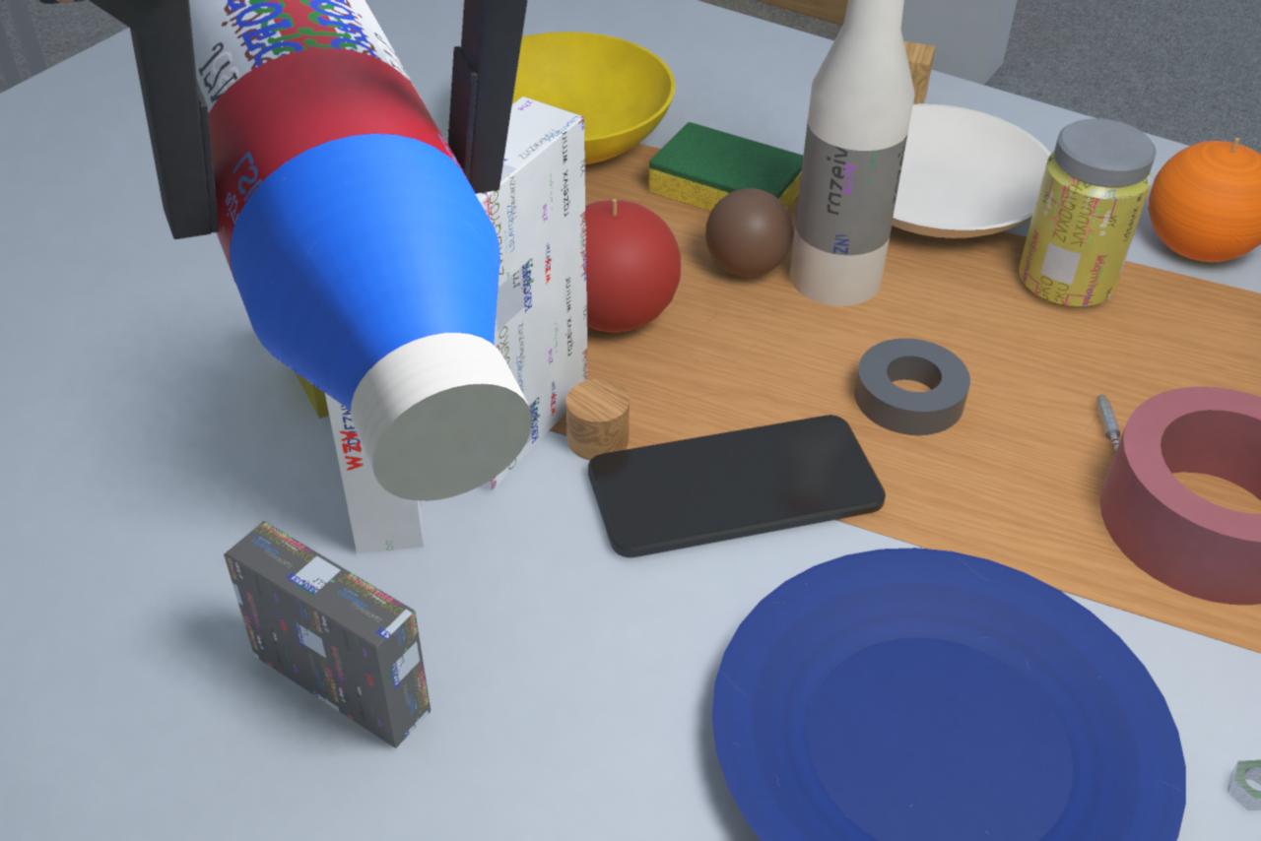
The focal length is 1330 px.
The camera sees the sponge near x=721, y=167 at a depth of 92 cm.
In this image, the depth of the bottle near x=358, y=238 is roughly 24 cm.
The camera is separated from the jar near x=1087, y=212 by 80 cm.
